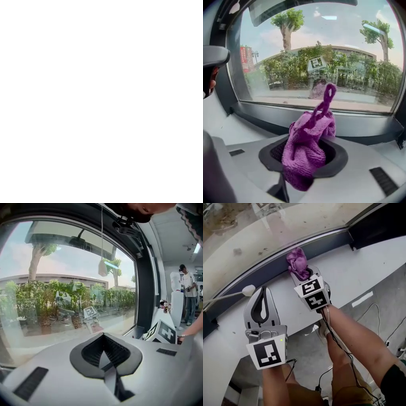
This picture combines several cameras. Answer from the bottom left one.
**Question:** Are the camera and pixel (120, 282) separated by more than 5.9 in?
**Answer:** Yes

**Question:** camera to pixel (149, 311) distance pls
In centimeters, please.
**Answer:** 38.2 cm

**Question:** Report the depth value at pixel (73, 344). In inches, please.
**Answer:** 2.5 in

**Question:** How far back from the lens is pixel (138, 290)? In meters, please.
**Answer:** 0.427 m

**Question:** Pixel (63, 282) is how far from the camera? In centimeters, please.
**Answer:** 20.7 cm

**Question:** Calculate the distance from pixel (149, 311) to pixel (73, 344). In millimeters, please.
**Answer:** 509 mm

